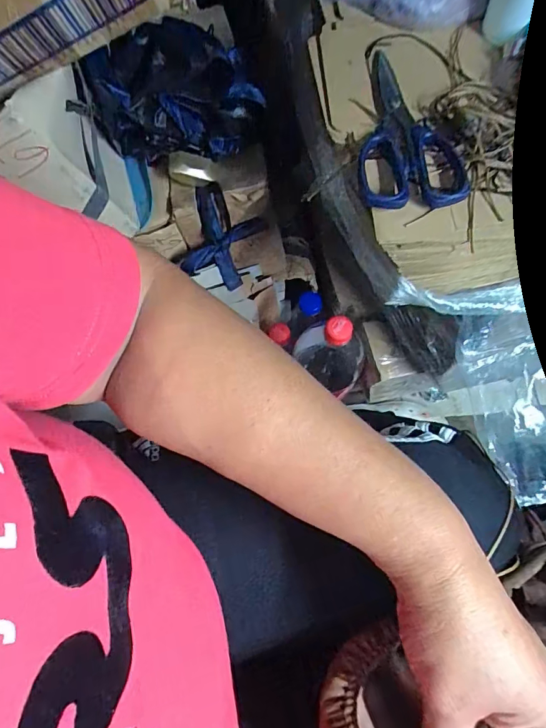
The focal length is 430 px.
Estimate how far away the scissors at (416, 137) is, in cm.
35.9
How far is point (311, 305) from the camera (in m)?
0.602
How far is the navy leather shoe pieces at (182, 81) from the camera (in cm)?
43.5
